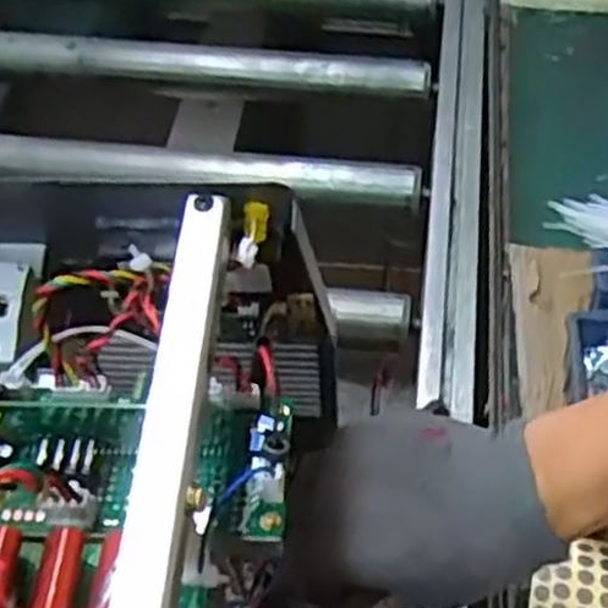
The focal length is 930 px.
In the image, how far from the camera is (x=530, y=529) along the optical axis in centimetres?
39.8

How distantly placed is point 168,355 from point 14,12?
0.901 meters

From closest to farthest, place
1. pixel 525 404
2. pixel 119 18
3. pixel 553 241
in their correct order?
1. pixel 525 404
2. pixel 553 241
3. pixel 119 18

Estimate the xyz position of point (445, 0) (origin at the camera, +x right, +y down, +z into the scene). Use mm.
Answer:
(150, -318, 1003)

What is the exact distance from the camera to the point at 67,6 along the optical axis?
3.575 feet

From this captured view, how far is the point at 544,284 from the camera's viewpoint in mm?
674

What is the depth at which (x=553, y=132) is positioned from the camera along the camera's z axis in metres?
0.791

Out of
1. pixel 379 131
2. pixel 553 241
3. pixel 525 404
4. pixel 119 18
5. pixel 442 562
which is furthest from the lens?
pixel 119 18

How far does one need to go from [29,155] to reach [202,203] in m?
0.520

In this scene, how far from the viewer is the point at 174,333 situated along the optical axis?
316 millimetres

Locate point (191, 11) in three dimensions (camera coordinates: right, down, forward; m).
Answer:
(-0.126, -0.327, 1.087)

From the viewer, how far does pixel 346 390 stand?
140.2 cm

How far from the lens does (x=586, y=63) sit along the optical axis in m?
0.855

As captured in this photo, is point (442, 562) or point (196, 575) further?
point (442, 562)

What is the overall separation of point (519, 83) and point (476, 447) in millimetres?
490

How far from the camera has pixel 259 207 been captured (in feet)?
1.177

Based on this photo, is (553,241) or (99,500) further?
(553,241)

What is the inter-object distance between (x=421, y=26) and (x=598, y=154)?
0.326m

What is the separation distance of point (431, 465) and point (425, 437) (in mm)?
15

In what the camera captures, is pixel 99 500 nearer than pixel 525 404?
Yes

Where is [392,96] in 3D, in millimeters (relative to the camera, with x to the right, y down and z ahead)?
(86, -200, 915)

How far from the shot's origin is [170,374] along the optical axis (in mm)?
304

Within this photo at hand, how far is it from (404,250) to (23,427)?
35.28 inches
